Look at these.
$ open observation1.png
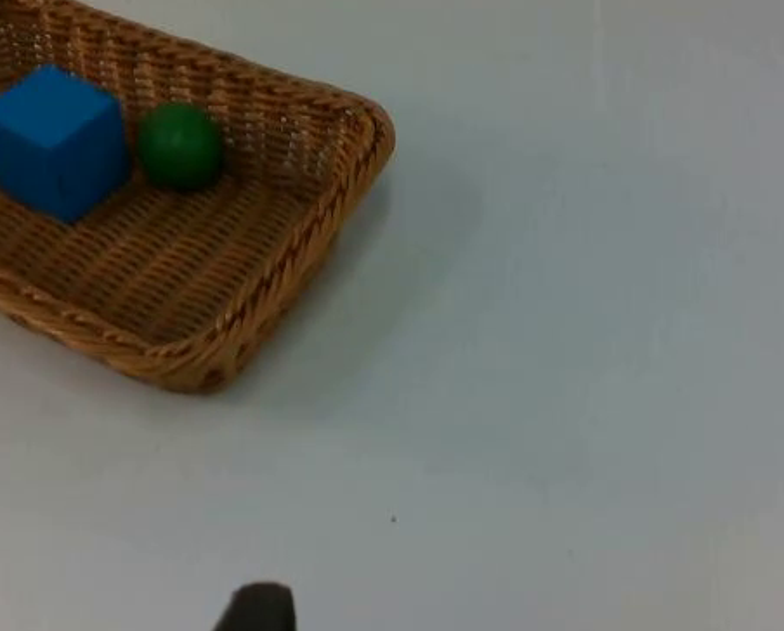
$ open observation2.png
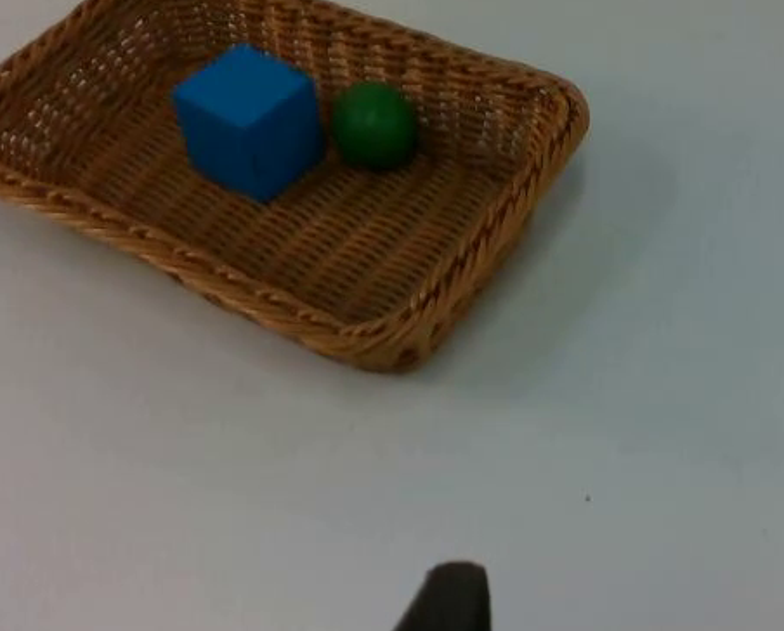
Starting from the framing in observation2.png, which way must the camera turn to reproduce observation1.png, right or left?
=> right
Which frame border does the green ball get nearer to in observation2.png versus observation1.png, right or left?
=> right
